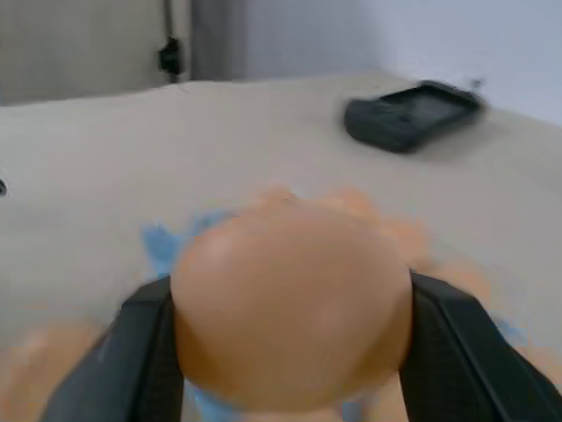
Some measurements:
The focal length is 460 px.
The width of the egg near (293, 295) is 0.043 m.
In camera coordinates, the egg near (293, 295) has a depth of 0.077 m.
